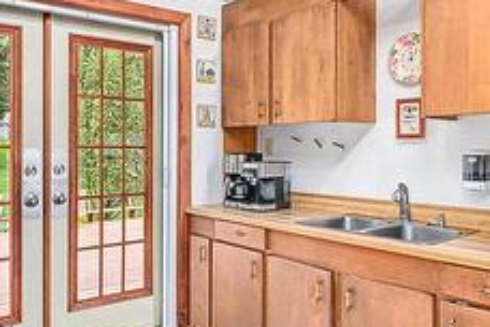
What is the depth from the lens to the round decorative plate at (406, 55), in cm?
305.9
